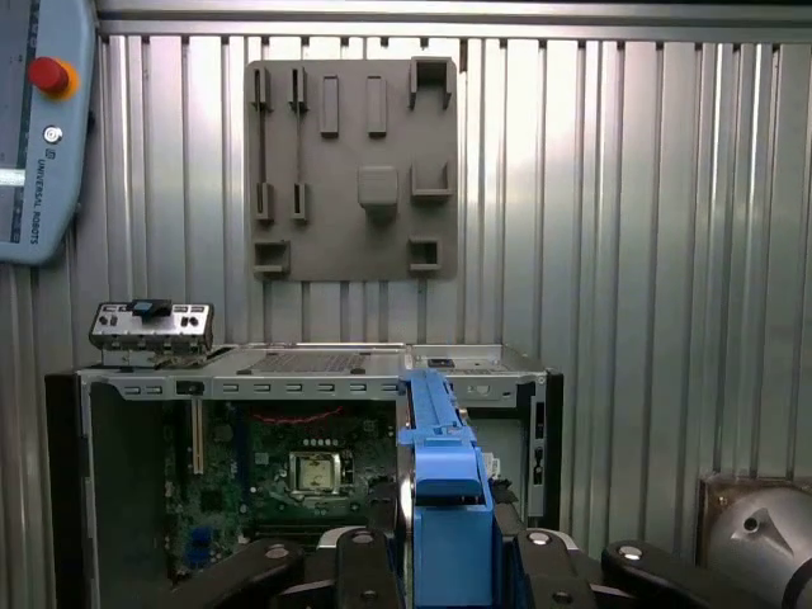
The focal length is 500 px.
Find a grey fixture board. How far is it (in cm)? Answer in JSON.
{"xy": [350, 138], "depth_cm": 49.2}
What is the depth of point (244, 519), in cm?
50.7
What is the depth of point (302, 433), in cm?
50.1
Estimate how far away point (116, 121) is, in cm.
49.5
